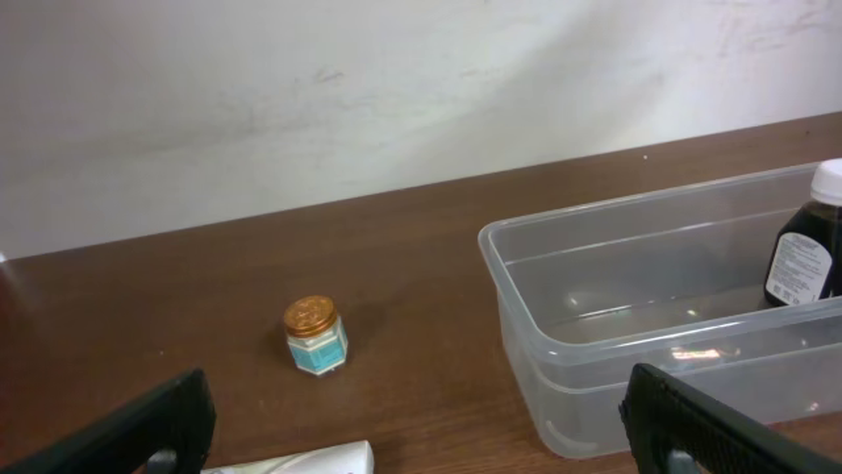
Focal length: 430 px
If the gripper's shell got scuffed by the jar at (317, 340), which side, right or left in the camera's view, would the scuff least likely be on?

right

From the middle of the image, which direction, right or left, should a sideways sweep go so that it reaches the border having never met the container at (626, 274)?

left

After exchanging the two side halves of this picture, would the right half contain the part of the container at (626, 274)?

no

